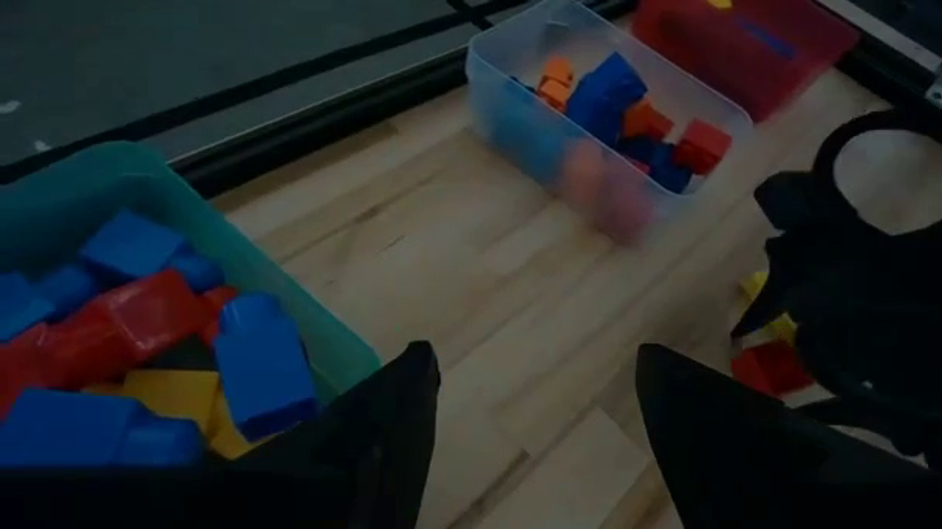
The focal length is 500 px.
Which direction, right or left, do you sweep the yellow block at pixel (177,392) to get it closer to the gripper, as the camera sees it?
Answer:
right
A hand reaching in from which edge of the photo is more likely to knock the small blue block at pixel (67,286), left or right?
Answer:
left
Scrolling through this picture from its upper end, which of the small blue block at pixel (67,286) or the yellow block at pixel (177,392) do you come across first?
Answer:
the small blue block
